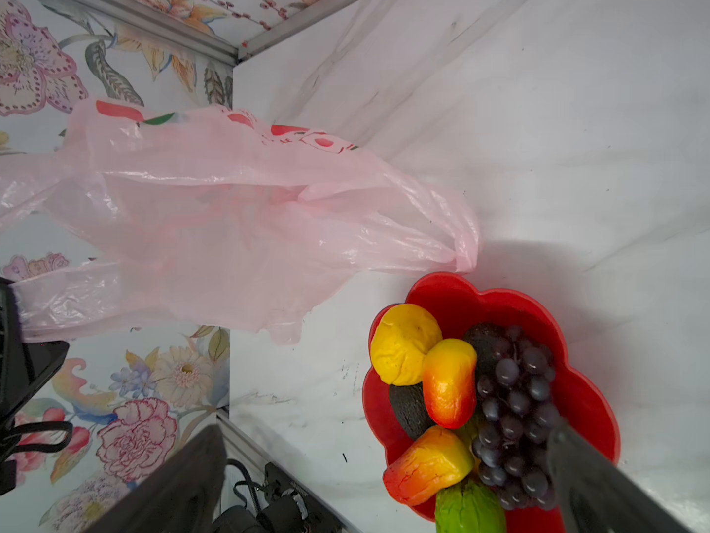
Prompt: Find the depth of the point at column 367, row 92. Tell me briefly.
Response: 17.5 in.

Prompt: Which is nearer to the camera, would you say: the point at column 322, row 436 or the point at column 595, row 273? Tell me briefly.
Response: It looks like the point at column 595, row 273 is nearer.

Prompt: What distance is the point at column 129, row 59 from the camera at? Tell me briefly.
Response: The camera is 24.4 in from the point at column 129, row 59.

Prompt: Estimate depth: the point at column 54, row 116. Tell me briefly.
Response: It's 22.2 in away.

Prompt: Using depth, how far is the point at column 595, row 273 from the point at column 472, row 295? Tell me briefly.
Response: Around 4.2 in, point to point.

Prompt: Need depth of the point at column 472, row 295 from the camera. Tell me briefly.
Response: Looks like 12.2 in.

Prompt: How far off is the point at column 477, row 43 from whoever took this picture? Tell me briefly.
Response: About 13.1 in from the camera.

